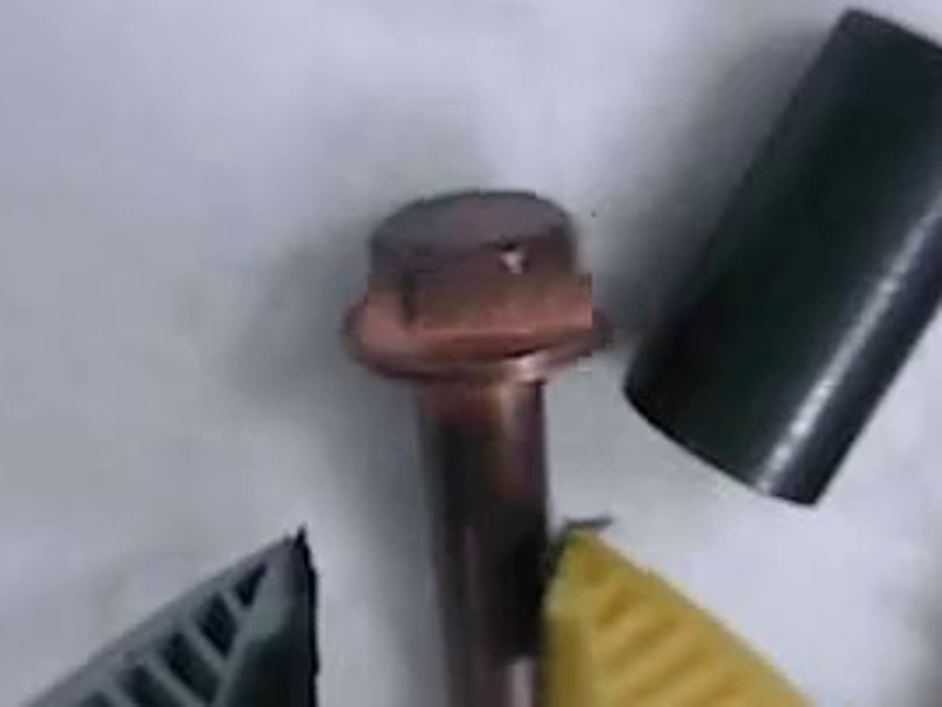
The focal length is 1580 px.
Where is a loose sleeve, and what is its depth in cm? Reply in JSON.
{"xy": [842, 306], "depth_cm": 13.2}
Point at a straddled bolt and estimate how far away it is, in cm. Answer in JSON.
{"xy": [492, 544], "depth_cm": 13.7}
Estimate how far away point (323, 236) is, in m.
0.144
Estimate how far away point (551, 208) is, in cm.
13.2
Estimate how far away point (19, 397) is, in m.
0.144
